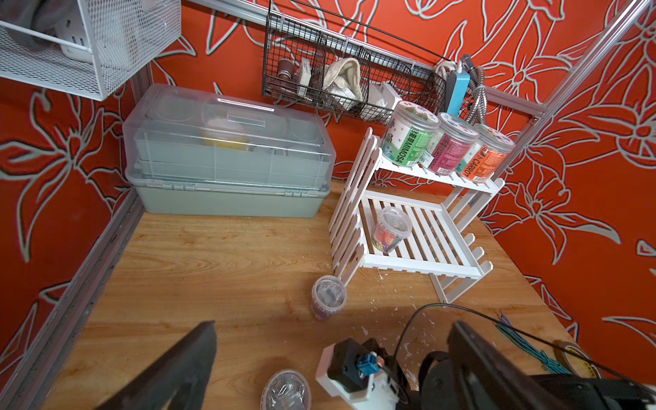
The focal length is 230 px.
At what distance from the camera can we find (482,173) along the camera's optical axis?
467 mm

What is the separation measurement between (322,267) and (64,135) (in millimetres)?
520

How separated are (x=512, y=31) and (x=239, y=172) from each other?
32.25 inches

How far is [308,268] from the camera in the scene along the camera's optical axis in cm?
55.9

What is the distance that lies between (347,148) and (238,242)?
1.474 feet

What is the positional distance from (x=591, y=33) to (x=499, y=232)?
25.46 inches

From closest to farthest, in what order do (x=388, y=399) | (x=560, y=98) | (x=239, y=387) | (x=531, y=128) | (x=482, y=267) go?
(x=388, y=399) < (x=239, y=387) < (x=482, y=267) < (x=560, y=98) < (x=531, y=128)

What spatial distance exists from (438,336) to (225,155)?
1.941 ft

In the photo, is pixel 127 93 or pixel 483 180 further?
pixel 127 93

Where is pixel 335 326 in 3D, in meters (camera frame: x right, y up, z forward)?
(0.015, -0.232, 0.485)

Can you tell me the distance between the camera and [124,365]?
0.359 metres

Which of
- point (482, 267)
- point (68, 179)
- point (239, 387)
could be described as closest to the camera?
point (239, 387)

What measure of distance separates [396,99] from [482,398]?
578mm

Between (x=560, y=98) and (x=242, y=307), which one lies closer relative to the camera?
(x=242, y=307)

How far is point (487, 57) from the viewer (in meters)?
0.675

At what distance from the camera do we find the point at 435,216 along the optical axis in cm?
63.7

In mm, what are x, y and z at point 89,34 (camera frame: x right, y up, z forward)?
(-203, 135, 196)

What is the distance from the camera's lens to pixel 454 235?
0.586m

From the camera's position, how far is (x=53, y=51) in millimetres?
255

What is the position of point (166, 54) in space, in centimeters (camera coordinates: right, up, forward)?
(-38.4, 33.6, 55.1)

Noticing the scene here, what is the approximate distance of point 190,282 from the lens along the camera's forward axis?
464 millimetres

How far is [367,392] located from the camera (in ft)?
0.695
